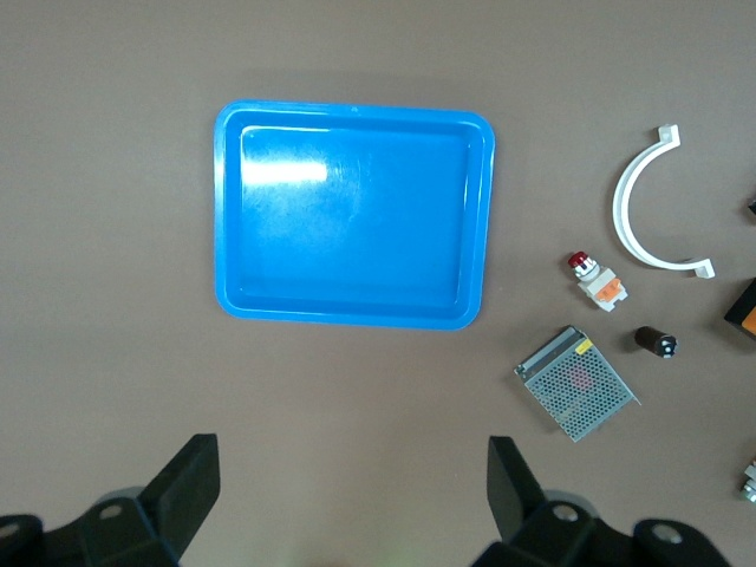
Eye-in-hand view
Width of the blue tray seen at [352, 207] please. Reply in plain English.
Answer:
Around 332 mm across.
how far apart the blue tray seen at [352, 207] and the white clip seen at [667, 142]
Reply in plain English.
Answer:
Looks like 391 mm.
